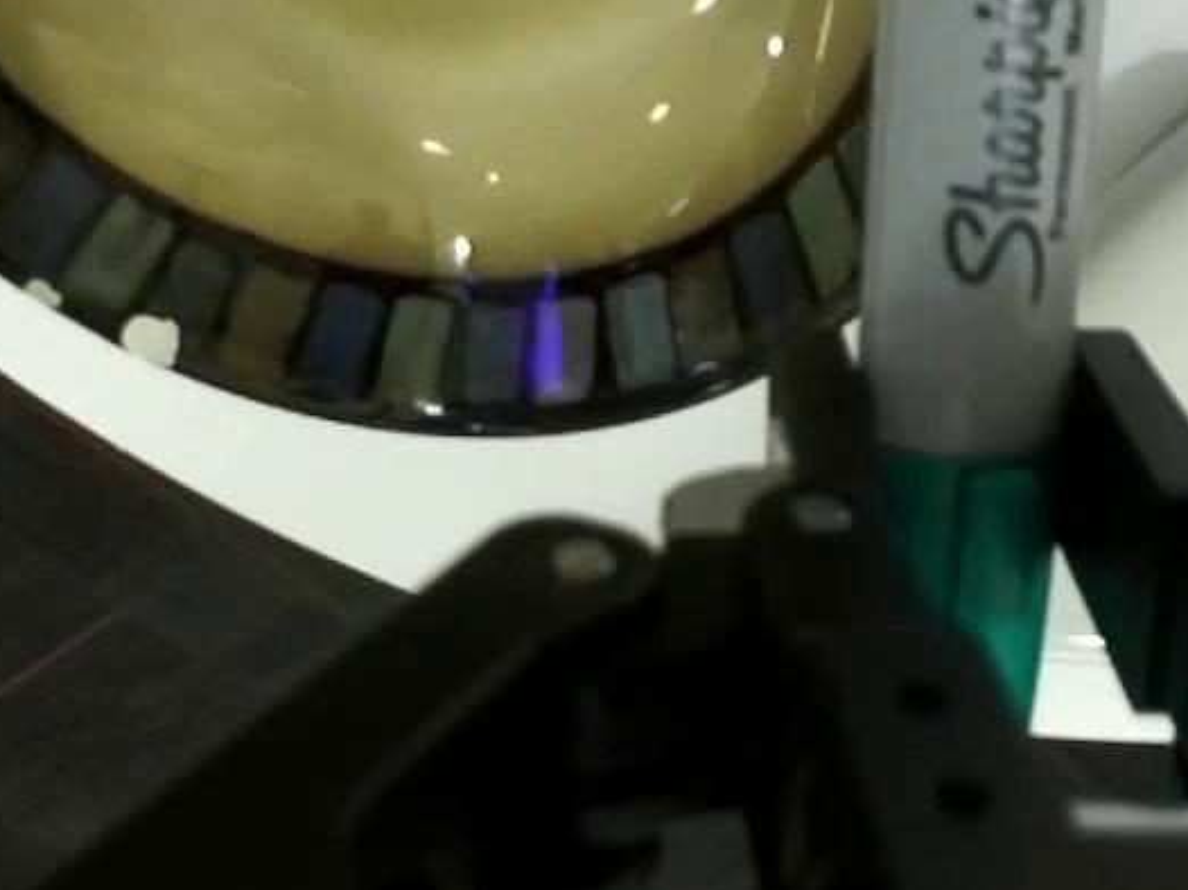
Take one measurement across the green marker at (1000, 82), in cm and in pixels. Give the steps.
Real size ≈ 2.0 cm
Edge pixels: (874, 73), (1095, 89)
Size in the image = √((1095 − 874)² + (89 − 73)²) = 222 px
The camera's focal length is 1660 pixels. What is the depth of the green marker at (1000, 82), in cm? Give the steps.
Depth = focal length × real size ÷ size in the image = 1660 × 2.0 ÷ 222 = 15.0 cm
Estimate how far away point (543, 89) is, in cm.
29.7
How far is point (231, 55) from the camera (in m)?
0.301
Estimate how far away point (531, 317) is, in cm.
30.2
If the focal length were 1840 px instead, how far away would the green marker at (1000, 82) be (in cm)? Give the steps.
Depth = focal length × real size ÷ size in the image = 1840 × 2.0 ÷ 222 = 16.6 cm
